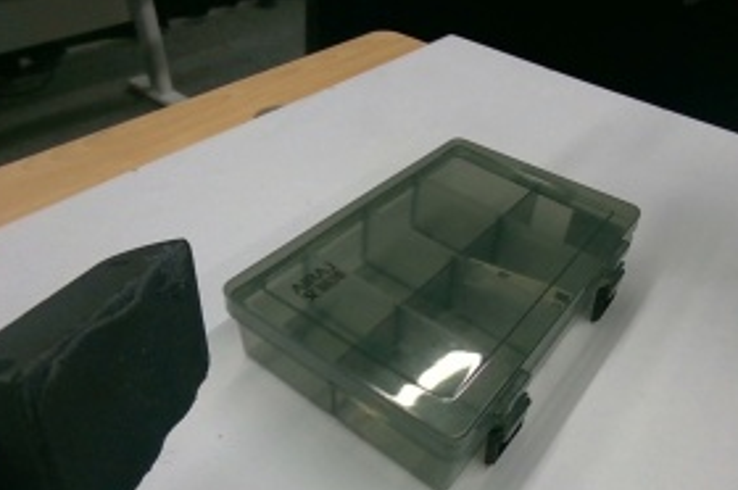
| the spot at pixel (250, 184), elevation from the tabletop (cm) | 0.0 |
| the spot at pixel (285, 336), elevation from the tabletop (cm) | 4.2 |
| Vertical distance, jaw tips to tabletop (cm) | 16.6 |
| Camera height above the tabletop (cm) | 23.5 |
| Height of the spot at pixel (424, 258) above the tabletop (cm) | 3.2 |
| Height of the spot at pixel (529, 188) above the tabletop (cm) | 4.1 |
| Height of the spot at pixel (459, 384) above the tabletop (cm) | 4.6 |
